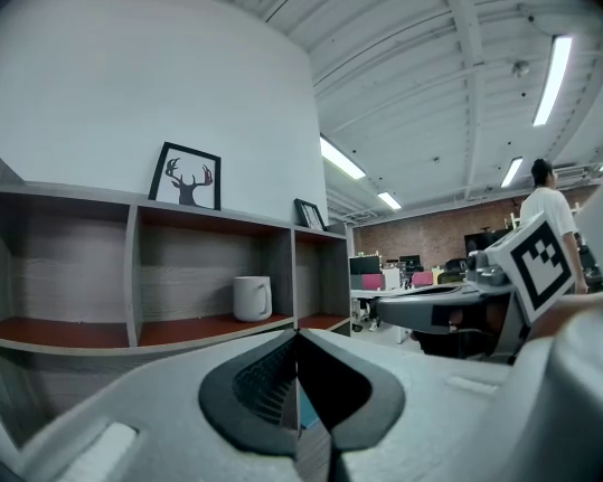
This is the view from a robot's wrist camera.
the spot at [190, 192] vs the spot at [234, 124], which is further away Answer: spot at [234, 124]
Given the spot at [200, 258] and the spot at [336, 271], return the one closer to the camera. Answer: spot at [200, 258]
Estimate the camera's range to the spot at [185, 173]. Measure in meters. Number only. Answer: 0.33
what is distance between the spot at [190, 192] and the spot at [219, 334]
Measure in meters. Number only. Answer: 0.29
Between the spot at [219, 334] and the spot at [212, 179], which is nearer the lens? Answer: spot at [219, 334]
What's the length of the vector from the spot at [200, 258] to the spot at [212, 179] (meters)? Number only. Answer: 0.19
